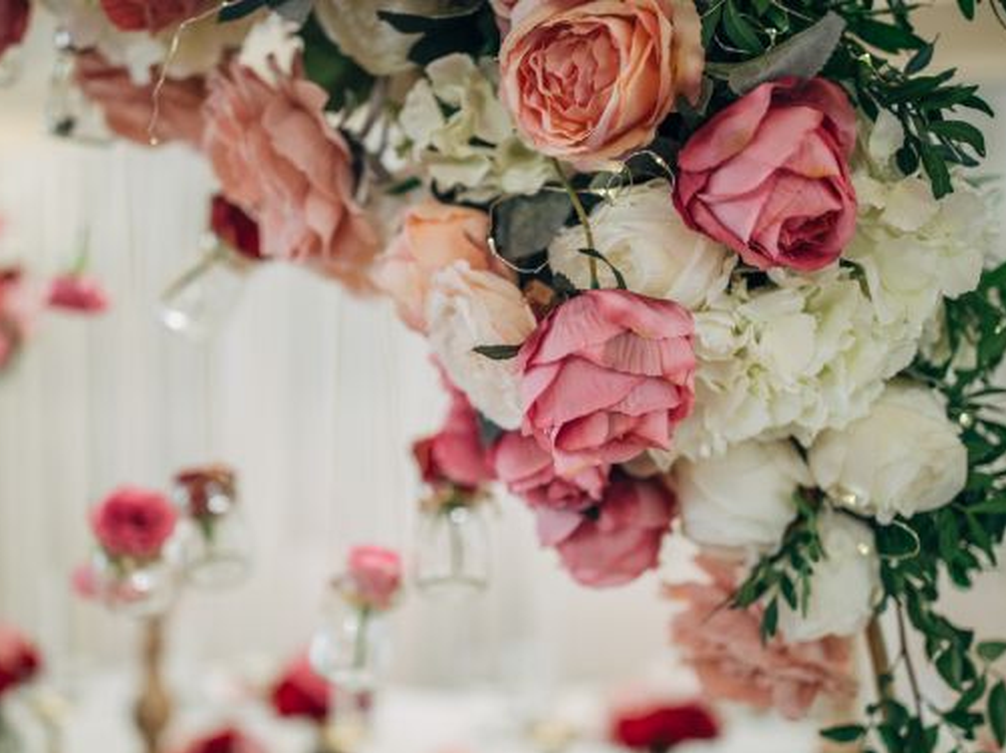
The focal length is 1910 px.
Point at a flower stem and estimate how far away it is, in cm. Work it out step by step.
Position in the image: (581, 217)
Edge pixels: (553, 157), (597, 286)
Size in the image = sqrt((597 - 553)^2 + (286 - 157)^2) = 136 px
Real size ≈ 6.4 cm
Depth = focal length * real size / size in the image = 1910 * 6.4 / 136 = 89.9 cm
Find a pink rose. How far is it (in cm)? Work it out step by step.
Position in the image: (286, 169)
Edge pixels: (221, 67), (358, 286)
Size in the image = sqrt((358 - 221)^2 + (286 - 67)^2) = 258 px
Real size ≈ 14.1 cm
Depth = focal length * real size / size in the image = 1910 * 14.1 / 258 = 104.4 cm
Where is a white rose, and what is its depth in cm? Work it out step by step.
Position in the image: (647, 249)
Edge pixels: (559, 233), (731, 270)
Size in the image = sqrt((731 - 559)^2 + (270 - 233)^2) = 176 px
Real size ≈ 8.4 cm
Depth = focal length * real size / size in the image = 1910 * 8.4 / 176 = 91.2 cm
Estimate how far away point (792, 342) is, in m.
0.91
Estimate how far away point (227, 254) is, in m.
1.22
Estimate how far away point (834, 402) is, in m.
0.93
